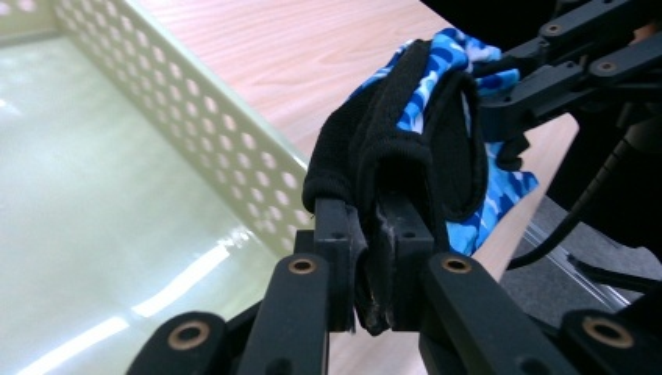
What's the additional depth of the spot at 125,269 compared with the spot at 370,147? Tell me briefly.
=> 0.10 meters.
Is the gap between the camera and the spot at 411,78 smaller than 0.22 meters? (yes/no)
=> yes
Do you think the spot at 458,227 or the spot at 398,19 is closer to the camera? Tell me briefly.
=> The spot at 458,227.
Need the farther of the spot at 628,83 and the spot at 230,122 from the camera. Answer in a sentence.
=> The spot at 230,122 is further.
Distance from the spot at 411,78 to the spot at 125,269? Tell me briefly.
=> Roughly 0.18 meters in a straight line.
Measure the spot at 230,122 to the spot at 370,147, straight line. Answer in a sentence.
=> My estimate is 0.11 meters.
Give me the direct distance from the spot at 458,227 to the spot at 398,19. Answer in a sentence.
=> It comes to 0.45 meters.
